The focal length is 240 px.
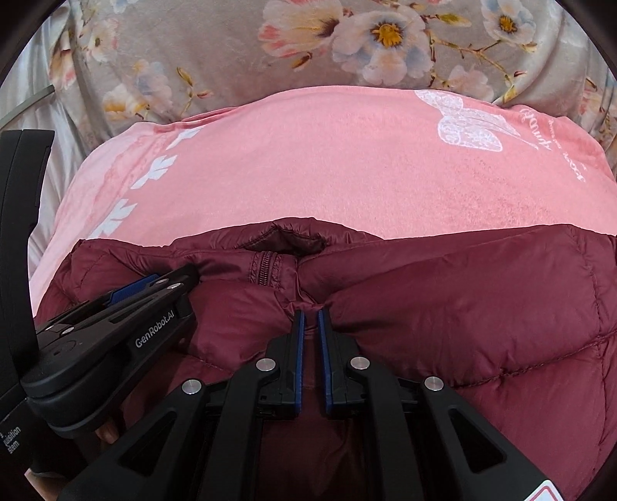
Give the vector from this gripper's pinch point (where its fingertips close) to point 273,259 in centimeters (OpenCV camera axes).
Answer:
(-2.3, -3.6, 1.5)

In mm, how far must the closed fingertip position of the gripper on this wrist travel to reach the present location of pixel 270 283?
34

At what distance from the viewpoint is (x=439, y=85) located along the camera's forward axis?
38.5 cm

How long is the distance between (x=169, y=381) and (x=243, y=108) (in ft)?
1.876

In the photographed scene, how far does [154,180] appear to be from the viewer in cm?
37.0

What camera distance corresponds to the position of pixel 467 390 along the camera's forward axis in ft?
0.235

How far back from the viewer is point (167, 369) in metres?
0.107

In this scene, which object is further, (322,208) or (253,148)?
(253,148)

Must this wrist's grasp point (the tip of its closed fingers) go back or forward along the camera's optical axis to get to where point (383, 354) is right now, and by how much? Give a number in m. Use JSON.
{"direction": "back", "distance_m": 0.038}

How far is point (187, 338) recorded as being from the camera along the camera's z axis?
0.374 ft

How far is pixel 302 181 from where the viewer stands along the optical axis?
248mm

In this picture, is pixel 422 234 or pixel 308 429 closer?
pixel 308 429

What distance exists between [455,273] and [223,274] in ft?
0.438

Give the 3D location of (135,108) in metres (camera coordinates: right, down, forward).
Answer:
(-0.508, -0.441, 0.452)

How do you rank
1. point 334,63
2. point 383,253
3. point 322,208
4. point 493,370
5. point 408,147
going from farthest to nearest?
point 334,63 → point 408,147 → point 322,208 → point 383,253 → point 493,370

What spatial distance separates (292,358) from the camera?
83 mm

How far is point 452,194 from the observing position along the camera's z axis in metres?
0.192

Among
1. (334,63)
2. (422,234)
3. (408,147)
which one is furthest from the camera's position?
(334,63)

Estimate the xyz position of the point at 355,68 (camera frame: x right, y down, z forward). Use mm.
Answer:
(100, -420, 394)

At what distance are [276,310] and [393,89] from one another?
53.0cm

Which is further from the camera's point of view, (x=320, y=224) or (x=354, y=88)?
(x=354, y=88)

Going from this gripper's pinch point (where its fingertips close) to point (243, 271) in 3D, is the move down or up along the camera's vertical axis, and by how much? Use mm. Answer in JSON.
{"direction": "up", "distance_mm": 29}

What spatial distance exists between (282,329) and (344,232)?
0.064 m

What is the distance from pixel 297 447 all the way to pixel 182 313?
8.2 centimetres

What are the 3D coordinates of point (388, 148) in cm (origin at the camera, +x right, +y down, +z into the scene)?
(9.8, -13.8, 26.4)

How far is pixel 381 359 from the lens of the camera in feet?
0.298
